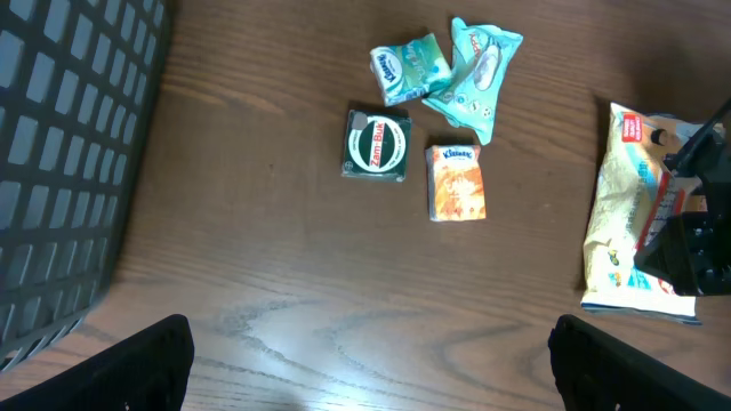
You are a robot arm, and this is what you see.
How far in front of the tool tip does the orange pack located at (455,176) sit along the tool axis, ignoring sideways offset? 26.2 centimetres
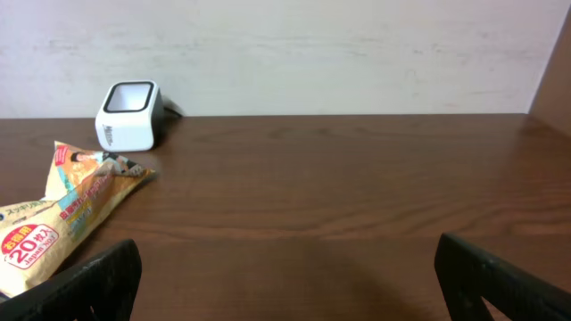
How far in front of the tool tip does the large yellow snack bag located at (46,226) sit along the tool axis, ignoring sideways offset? 14.2 centimetres
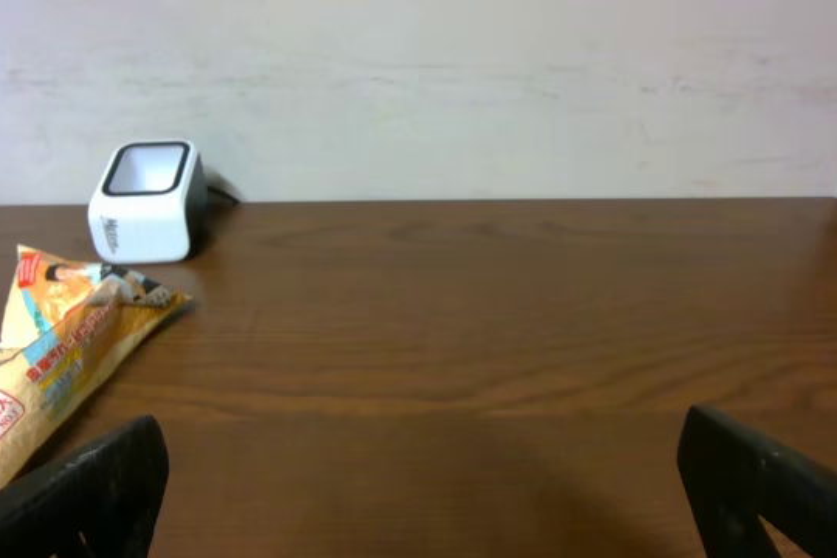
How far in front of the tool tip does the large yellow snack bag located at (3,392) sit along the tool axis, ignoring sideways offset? 14.2 centimetres
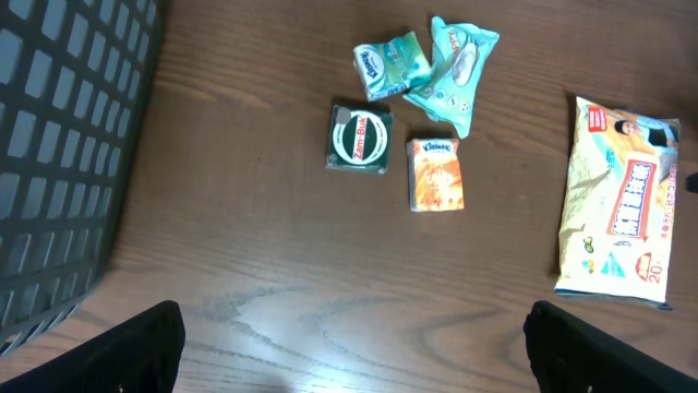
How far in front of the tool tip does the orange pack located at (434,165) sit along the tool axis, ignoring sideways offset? 26.4 centimetres
